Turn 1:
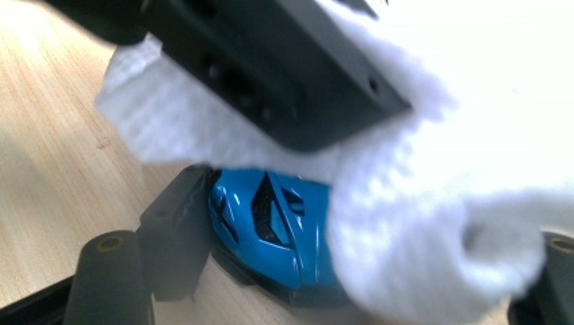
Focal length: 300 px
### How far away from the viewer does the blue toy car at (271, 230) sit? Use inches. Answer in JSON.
{"result_in": 3.2}

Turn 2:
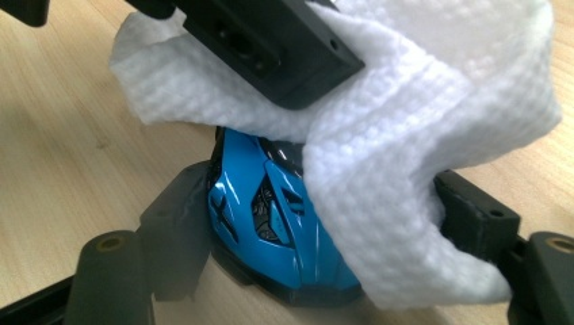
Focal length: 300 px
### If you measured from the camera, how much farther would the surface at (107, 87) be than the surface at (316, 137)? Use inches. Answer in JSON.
{"result_in": 2.6}

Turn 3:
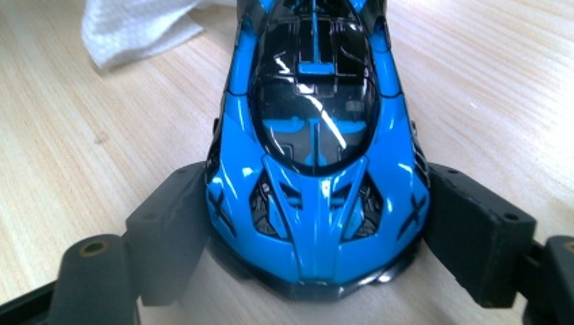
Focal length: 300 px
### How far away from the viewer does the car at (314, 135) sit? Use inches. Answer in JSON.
{"result_in": 3.2}

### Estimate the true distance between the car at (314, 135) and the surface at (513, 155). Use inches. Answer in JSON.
{"result_in": 3.6}

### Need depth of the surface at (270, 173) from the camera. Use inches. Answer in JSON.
{"result_in": 3.0}

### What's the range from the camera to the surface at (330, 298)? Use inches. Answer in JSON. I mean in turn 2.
{"result_in": 3.3}

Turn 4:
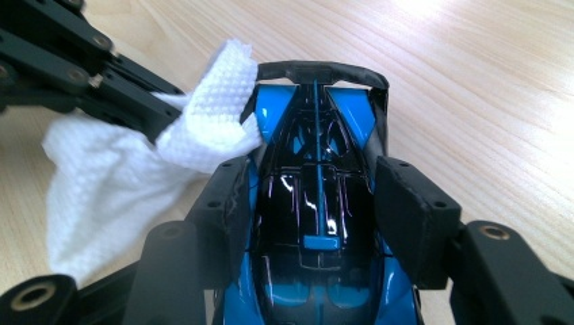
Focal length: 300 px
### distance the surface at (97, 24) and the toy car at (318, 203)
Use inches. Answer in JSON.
{"result_in": 8.7}

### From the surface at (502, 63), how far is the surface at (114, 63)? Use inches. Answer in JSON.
{"result_in": 8.9}

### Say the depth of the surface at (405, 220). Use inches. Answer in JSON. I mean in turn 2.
{"result_in": 2.4}

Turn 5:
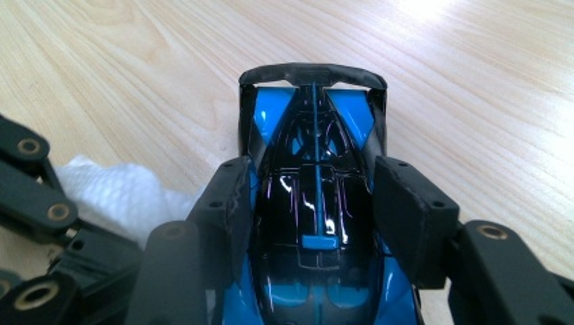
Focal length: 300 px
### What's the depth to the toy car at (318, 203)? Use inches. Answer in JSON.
{"result_in": 3.5}

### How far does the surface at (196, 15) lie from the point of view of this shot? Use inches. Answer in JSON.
{"result_in": 9.0}

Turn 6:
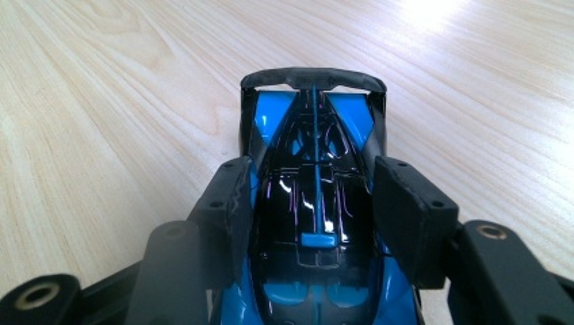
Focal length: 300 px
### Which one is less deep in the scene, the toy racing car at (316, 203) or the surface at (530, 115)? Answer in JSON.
{"result": "toy racing car at (316, 203)"}

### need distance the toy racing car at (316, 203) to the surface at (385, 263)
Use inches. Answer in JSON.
{"result_in": 1.0}

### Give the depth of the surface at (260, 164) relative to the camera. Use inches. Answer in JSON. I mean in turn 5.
{"result_in": 4.0}

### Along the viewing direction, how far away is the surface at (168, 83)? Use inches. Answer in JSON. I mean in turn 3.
{"result_in": 5.4}

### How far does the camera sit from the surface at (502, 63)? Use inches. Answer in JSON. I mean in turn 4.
{"result_in": 7.6}

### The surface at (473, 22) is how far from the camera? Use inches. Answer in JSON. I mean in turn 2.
{"result_in": 2.7}

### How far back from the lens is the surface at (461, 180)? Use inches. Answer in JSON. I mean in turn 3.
{"result_in": 2.9}

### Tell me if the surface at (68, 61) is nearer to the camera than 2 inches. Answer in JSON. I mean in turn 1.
{"result": false}

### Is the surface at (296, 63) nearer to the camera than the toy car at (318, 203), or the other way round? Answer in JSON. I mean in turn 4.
{"result": "toy car at (318, 203)"}

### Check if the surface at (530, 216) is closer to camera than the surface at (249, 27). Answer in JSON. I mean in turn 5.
{"result": true}

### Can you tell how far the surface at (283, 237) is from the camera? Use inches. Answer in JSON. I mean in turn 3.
{"result_in": 3.2}

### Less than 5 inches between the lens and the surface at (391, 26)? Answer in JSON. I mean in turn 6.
{"result": false}

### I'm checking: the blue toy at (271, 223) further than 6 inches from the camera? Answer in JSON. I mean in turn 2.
{"result": false}

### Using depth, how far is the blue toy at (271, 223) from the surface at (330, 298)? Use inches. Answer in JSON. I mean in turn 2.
{"result_in": 1.1}

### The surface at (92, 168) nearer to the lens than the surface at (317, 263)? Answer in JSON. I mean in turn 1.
{"result": false}

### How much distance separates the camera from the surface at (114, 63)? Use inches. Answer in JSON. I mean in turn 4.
{"result_in": 4.9}

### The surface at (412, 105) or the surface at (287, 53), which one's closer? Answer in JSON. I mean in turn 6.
{"result": "surface at (412, 105)"}

